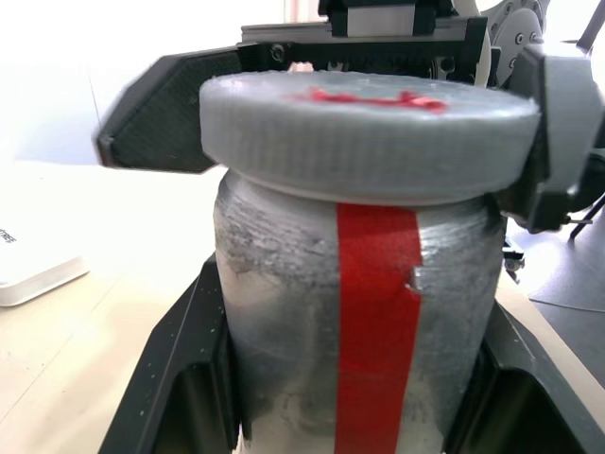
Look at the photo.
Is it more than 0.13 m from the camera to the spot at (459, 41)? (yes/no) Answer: no
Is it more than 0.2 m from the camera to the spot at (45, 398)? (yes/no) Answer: yes
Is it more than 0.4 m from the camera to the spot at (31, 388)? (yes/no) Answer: no
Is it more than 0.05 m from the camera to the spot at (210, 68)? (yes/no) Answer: yes
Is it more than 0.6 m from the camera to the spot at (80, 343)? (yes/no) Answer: no
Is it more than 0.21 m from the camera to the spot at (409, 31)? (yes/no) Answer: no
